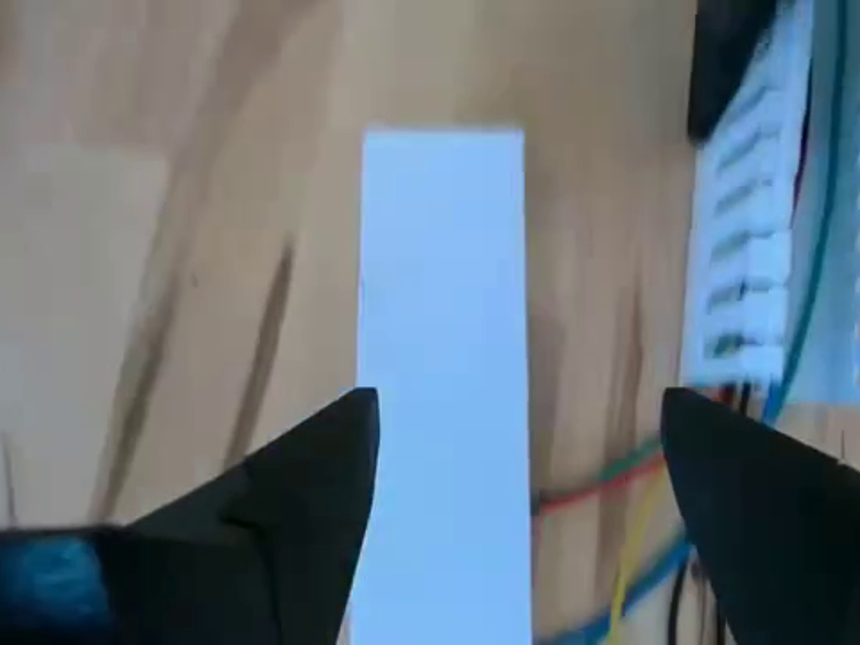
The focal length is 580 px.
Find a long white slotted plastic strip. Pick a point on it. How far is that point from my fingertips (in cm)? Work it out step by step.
Where the fingertips would meet: pixel (536, 420), depth ≈ 10.9 cm
Long white slotted plastic strip: pixel (751, 153), depth ≈ 16.2 cm
Ahead = object depth - fingertip depth = 16.2 - 10.9 = 5.3 cm
Right of the fingertips ≈ 6.6 cm
Down from the fingertips ≈ -6.6 cm
Total distance = sqrt(ahead^2 + right^2 + down^2) = sqrt(5.3^2 + 6.6^2 + (-6.6)^2) = 10.7 cm
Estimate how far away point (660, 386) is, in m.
0.18
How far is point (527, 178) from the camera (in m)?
0.19
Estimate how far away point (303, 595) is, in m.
0.07
